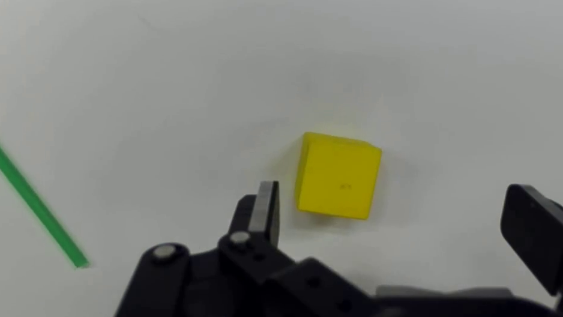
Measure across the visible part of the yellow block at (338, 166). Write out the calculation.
Real size ≈ 5.4 cm
Edge pixels: (330, 216), (343, 137)
Size in pixels = √((343 - 330)² + (216 - 137)²) = 80 px
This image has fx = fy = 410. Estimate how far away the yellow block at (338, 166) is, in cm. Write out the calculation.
Distance from the camera = focal length · real size / size in pixels = 410 · 5.4 / 80 = 27.7 cm
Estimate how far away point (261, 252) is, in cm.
10.9
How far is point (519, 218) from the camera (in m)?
0.153
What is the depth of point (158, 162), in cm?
31.1
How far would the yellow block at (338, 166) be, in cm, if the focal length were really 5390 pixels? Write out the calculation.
Distance from the camera = focal length · real size / size in pixels = 5390 · 5.4 / 80 = 363.8 cm
